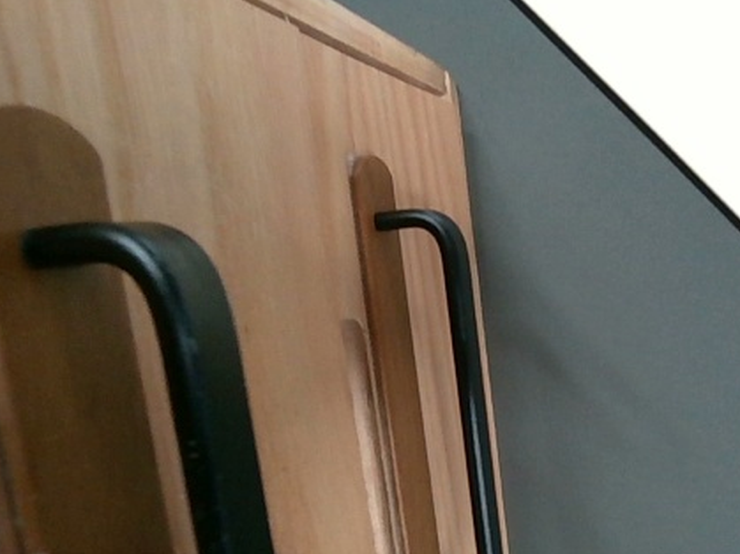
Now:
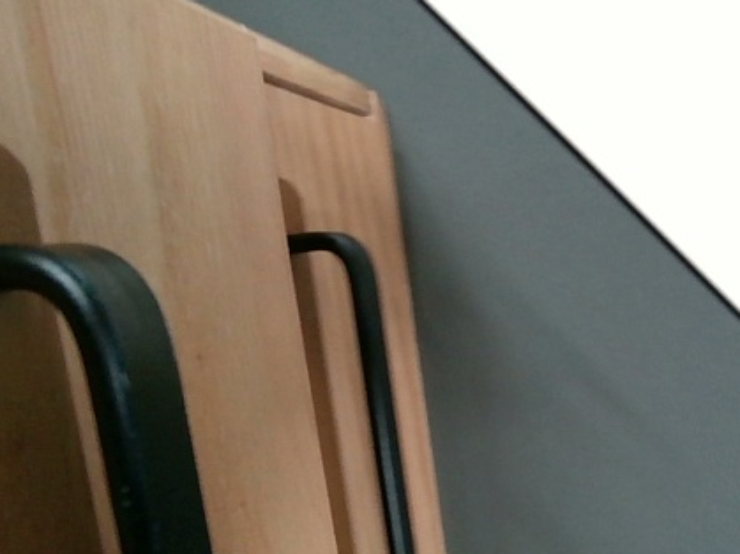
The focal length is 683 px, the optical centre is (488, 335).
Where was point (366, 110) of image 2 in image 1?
[442, 90]
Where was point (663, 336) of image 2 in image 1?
[733, 319]
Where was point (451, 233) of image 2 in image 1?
[521, 215]
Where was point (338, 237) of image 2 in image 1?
[429, 214]
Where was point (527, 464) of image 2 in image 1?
[591, 445]
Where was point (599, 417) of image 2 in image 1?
[666, 399]
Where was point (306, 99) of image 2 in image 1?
[393, 79]
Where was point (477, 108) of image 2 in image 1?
[551, 90]
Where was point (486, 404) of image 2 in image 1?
[552, 385]
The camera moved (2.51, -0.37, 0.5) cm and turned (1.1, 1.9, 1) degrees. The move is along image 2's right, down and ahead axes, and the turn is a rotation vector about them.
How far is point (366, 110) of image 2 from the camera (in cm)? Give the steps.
Match in image 1: (442, 90)
Lens distortion: small
With the camera's turn undone = (442, 90) rotated by (-1.1, -1.9, -1) degrees = (415, 105)
Disparity in x = 415 - 366 = 49 px
Pixels from centre = 415 - 488 = -73 px
Depth = (focal length * move right - pixels from centre * move ahead) / disparity = (683 * 2.51 - (-73) * 0.5) / 49 = (1714.33 - (-36.5)) / 49 = 1750.83 / 49 = 35.7 cm
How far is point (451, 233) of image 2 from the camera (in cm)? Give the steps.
Match in image 1: (521, 215)
Lens distortion: small
With the camera's turn undone = (521, 215) rotated by (-1.1, -1.9, -1) degrees = (496, 228)
Disparity in x = 496 - 451 = 45 px
Pixels from centre = 496 - 488 = 8 px
Depth = (focal length * move right - pixels from centre * move ahead) / disparity = (683 * 2.51 - 8 * 0.5) / 45 = (1714.33 - 4) / 45 = 1710.33 / 45 = 38.0 cm
